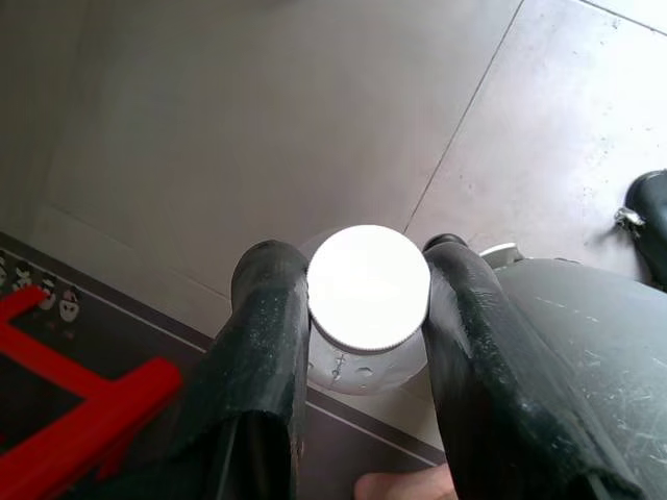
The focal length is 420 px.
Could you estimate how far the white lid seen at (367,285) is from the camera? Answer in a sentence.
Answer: The white lid seen at (367,285) has a depth from the camera of 9.0 cm.
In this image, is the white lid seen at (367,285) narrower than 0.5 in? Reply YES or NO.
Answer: NO
